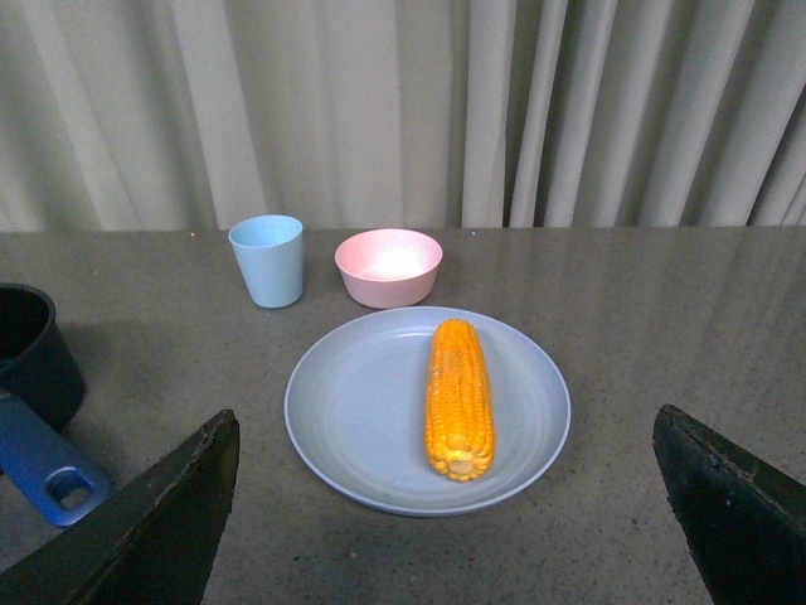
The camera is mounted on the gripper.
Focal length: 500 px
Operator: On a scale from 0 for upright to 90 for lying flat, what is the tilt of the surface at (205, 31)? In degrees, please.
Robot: 0
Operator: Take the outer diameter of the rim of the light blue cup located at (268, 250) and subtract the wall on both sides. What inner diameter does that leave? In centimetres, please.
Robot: 7
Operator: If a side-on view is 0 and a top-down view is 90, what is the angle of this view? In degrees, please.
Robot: 33
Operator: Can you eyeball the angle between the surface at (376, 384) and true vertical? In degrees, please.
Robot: 89
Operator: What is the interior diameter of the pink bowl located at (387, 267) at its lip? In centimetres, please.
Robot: 11
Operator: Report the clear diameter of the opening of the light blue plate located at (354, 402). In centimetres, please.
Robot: 21
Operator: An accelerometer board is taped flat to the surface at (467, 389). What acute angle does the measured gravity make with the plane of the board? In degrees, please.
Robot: 78
